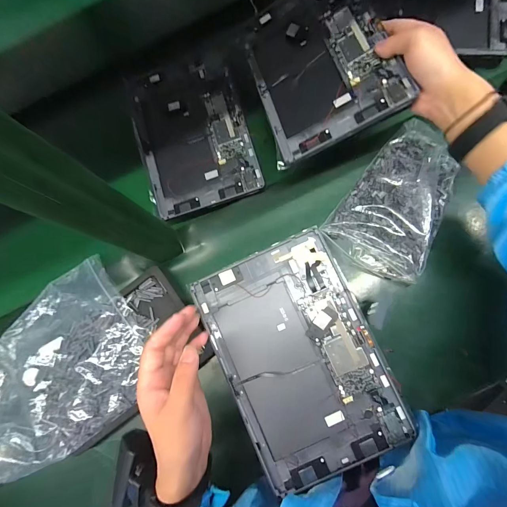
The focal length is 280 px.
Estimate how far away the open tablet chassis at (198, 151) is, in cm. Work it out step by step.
Edge pixels: (172, 70), (214, 206)
True size ≈ 22.4 cm
Apparent size = √((214 − 172)² + (206 − 70)²) = 142 px
Distance from the camera = focal length × true size ÷ apparent size = 280 × 22.4 ÷ 142 = 44.2 cm
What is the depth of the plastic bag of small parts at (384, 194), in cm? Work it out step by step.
Edge pixels: (443, 138), (348, 261)
True size ≈ 21.9 cm
Apparent size = √((443 − 348)² + (261 − 138)²) = 155 px
Distance from the camera = focal length × true size ÷ apparent size = 280 × 21.9 ÷ 155 = 39.6 cm
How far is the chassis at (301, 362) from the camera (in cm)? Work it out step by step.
Edge pixels: (252, 255), (349, 467)
True size ≈ 26.5 cm
Apparent size = √((349 − 252)² + (467 − 255)²) = 233 px
Distance from the camera = focal length × true size ÷ apparent size = 280 × 26.5 ÷ 233 = 31.8 cm
